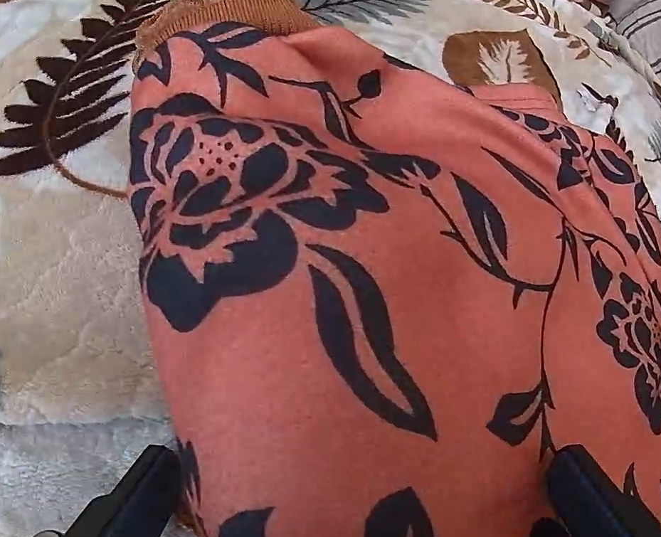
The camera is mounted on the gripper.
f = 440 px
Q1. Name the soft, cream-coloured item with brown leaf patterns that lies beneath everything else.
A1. a plush blanket

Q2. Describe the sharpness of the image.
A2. slightly soft, but patterns are clear

Q3. Where along the depth axis is point 411,444, counting from the camera? Answer in a sentence.
A3. Measured from the camera, point 411,444 is 72 mm away.

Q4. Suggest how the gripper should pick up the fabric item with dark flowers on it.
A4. pinch a fold gently and lift

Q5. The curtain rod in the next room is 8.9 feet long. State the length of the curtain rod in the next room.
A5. 8.9 feet

Q6. does point 582,466 exceed 130 mm in distance from the camera
A6. no

Q7. is the camera less than 100 mm away from the orange garment at 363,297
A7. yes

Q8. depth of point 600,1
Answer in a sentence.
A8. The z-distance from the camera to point 600,1 is 507 mm.

